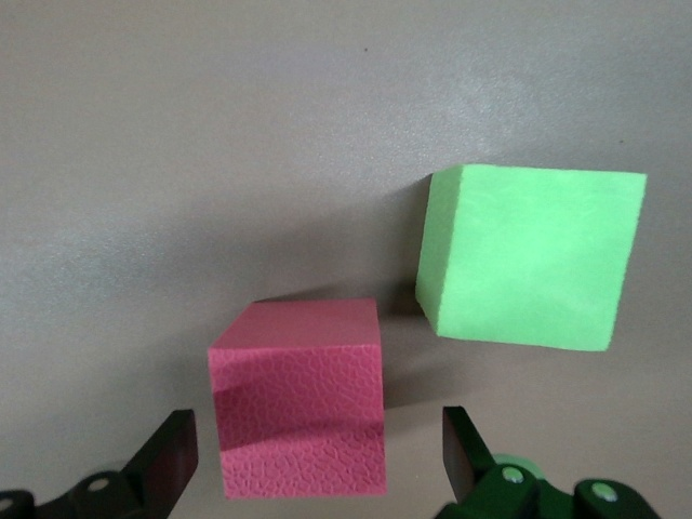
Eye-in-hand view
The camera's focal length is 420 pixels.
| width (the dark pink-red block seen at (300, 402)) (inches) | 2.2 |
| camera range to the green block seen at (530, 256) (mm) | 136 |
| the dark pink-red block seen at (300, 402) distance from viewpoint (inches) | 5.5 |
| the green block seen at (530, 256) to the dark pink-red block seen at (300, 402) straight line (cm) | 9.0 |
